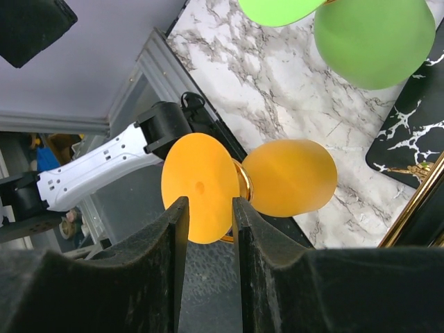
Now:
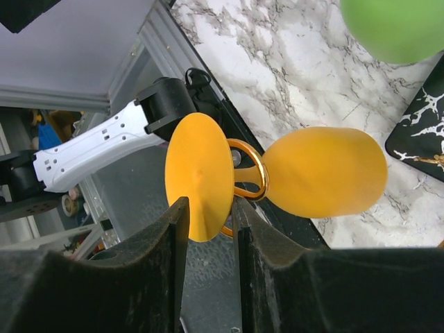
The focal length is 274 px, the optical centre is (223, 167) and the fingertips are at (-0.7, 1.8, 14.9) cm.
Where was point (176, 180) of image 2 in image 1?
[173, 193]
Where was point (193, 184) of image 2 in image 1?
[191, 195]
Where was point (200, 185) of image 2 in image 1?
[195, 196]
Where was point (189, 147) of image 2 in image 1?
[186, 163]
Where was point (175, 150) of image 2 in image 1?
[171, 166]
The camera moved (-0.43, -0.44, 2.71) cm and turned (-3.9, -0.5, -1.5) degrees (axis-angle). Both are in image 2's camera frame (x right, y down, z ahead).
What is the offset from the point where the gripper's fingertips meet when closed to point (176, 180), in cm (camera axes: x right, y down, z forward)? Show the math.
In image 1: (173, 193)
Lens distortion: small
With the camera's turn undone = (173, 193) rotated by (3.9, 0.5, 1.5) degrees = (175, 173)
Disparity in y = 173 - 180 = -7 px, too small to triangulate
Depth ≈ 17.6 cm
Right of the camera = (x - centre x) × depth / focal length = (176 - 223) × 17.6 / 274 = -3.0 cm
Down from the camera = (y - centre y) × depth / focal length = (180 - 167) × 17.6 / 274 = 0.8 cm
From the fingertips = (right, down, depth) - fingertips = (-3.0, 0.8, 17.6) - (-0.7, 1.8, 14.9) = (-2.3, -1.0, 2.7) cm
Would closing now pinch that exact spot? no
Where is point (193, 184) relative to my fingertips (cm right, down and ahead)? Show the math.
In image 1: (191, 195)
Lens distortion: small
With the camera's turn undone = (191, 195) rotated by (3.9, 0.5, 1.5) degrees = (193, 175)
Disparity in y = 175 - 184 = -9 px, too small to triangulate
Depth ≈ 16.3 cm
Right of the camera = (x - centre x) × depth / focal length = (193 - 223) × 16.3 / 274 = -1.8 cm
Down from the camera = (y - centre y) × depth / focal length = (184 - 167) × 16.3 / 274 = 1.0 cm
From the fingertips = (right, down, depth) - fingertips = (-1.8, 1.0, 16.3) - (-0.7, 1.8, 14.9) = (-1.1, -0.8, 1.4) cm
Would closing now pinch that exact spot? no
